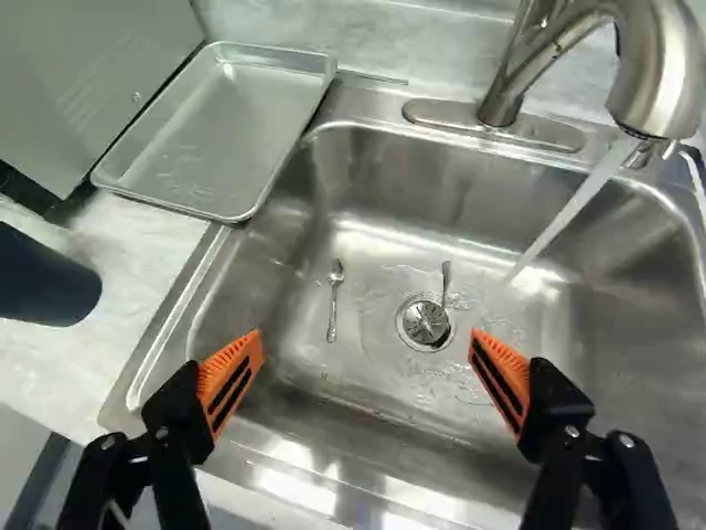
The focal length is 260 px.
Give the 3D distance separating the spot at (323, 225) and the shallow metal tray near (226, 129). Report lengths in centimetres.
21.2 cm
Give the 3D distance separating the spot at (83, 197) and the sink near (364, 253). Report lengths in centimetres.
41.9 cm
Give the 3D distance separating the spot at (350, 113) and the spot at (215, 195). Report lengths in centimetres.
22.8 cm
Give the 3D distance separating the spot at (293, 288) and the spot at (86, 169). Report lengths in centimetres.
30.4 cm
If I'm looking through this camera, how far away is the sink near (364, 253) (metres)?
0.516 m
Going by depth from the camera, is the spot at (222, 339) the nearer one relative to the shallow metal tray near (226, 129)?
yes
